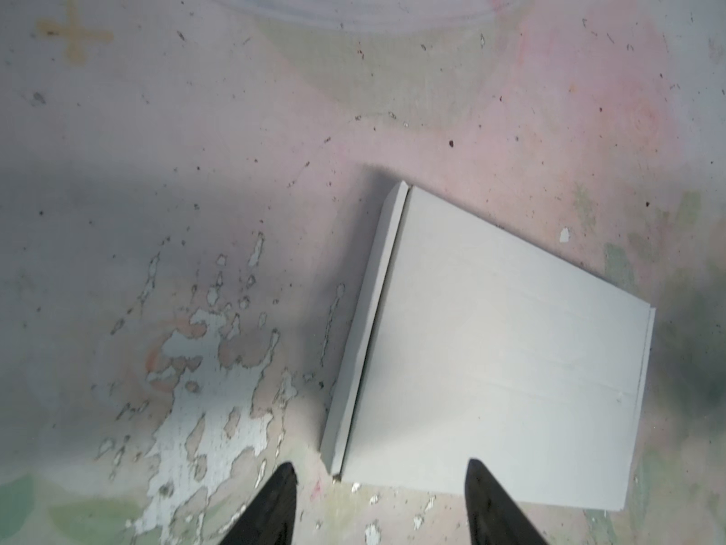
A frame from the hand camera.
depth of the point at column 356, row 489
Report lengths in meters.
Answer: 0.157 meters
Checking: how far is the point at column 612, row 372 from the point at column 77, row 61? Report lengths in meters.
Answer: 0.315 meters
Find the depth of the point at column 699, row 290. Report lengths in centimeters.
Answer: 27.4 centimeters
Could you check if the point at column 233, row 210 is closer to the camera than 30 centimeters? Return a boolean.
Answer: true
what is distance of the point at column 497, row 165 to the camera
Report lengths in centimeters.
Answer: 20.8 centimeters
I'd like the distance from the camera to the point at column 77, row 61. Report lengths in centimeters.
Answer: 14.1 centimeters
